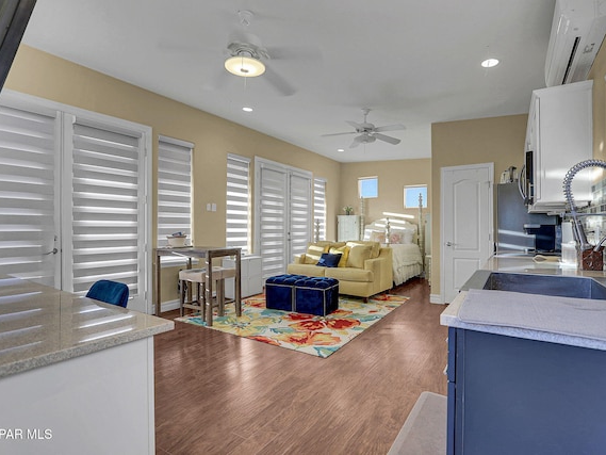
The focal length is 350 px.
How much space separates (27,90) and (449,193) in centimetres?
528

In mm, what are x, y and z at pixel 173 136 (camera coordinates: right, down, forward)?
(-1738, -1216, 4767)

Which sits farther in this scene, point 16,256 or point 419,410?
point 16,256

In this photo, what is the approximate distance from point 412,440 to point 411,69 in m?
3.40

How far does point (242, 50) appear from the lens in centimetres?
292

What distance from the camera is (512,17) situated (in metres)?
2.69

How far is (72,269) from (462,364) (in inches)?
158

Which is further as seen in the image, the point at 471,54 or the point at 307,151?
the point at 307,151

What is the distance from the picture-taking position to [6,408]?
827 millimetres

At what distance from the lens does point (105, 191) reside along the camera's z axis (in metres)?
4.06

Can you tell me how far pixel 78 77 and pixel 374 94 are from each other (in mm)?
3320

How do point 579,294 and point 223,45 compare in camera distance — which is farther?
point 223,45

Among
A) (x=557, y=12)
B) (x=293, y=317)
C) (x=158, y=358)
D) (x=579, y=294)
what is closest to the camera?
(x=579, y=294)

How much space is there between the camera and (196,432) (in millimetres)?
2002

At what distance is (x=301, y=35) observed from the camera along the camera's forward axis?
10.0 ft

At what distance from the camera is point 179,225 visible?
193 inches

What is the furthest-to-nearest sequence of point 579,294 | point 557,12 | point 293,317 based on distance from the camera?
point 293,317
point 557,12
point 579,294

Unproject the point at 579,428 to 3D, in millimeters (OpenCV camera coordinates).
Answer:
(680, 494, 826)

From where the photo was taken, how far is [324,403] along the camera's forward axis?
2.29 meters

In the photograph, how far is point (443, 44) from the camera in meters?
3.13

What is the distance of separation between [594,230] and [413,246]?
520 centimetres

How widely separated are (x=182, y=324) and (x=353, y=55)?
3.45m

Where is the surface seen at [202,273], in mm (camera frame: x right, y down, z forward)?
(-1197, 550, 4246)
